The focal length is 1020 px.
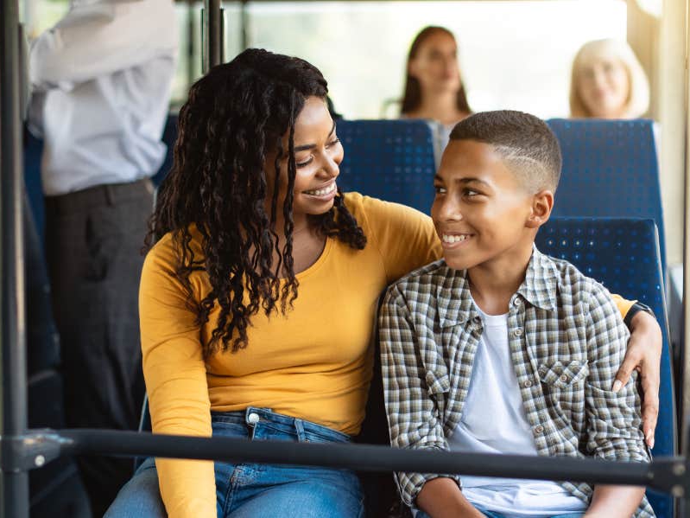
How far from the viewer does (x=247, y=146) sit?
1.62m

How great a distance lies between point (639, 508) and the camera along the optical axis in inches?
62.0

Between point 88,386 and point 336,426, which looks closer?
point 336,426

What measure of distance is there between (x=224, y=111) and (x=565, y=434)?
736 mm

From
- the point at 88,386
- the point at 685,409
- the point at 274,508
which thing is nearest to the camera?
the point at 274,508

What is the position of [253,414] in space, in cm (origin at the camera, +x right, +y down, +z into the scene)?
(-15, 25, 162)

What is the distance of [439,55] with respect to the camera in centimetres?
428

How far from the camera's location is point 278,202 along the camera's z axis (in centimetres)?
167

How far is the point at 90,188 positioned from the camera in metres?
3.04

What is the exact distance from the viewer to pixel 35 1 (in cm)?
481

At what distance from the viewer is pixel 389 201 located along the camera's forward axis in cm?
227

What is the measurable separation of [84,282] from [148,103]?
579 mm

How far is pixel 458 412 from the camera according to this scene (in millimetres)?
1595

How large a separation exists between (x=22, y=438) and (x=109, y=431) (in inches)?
3.9

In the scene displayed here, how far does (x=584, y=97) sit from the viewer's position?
3803 millimetres

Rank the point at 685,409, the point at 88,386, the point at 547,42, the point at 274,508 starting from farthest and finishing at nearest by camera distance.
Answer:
the point at 547,42 → the point at 88,386 → the point at 685,409 → the point at 274,508

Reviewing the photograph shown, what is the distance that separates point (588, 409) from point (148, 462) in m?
0.72

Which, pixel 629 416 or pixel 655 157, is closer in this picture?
pixel 629 416

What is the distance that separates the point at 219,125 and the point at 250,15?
15.7 feet

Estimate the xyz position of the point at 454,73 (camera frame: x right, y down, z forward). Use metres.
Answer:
(0.46, -0.78, 4.28)

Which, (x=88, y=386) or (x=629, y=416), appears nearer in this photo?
(x=629, y=416)

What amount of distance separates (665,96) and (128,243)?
2.45m

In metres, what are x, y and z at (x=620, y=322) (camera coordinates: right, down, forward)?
(0.43, 0.10, 1.60)
